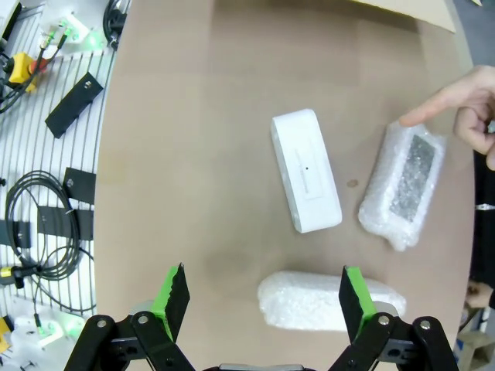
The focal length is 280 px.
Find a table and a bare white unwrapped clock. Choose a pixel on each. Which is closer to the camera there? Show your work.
Table: at (47, 194), depth: about 49.2 cm
Bare white unwrapped clock: at (305, 171), depth: about 29.2 cm
Depths: 29.2 < 49.2
Closer: bare white unwrapped clock
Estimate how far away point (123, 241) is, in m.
0.356
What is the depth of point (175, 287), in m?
0.120
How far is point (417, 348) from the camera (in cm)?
7.6
